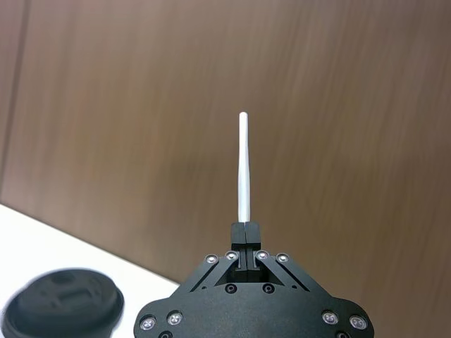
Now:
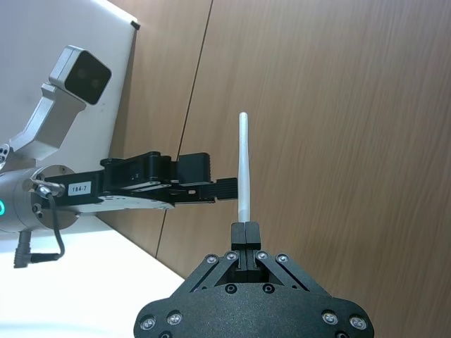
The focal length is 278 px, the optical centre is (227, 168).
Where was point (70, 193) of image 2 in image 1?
out of view
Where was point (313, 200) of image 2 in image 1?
[173, 119]
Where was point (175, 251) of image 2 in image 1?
[23, 190]
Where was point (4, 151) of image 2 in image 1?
out of view
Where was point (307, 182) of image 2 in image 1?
[167, 100]
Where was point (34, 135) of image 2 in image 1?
out of view
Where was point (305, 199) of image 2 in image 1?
[165, 119]
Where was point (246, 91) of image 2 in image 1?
out of view
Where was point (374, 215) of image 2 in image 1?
[229, 130]
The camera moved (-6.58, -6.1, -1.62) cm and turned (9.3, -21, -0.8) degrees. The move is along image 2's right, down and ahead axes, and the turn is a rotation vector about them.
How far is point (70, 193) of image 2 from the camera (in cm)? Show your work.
Same point in image 1: out of view, so can't triangulate
Depth by eye ≈ 21.2 cm
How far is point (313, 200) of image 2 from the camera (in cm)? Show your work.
Same point in image 1: (173, 119)
Lens distortion: small
Without the rotation = (173, 119) rotated by (-9.3, 21, 0.8) degrees = (277, 165)
Disparity in x = 277 - 313 = -36 px
Pixels from centre = 277 - 227 = 50 px
Depth = (focal length · move right - pixels from centre · move ahead) / disparity = (278 · (-6.58) - 50 · (-1.62)) / (-36) = (-1829.24 - (-81)) / (-36) = -1748.24 / (-36) = 48.6 cm
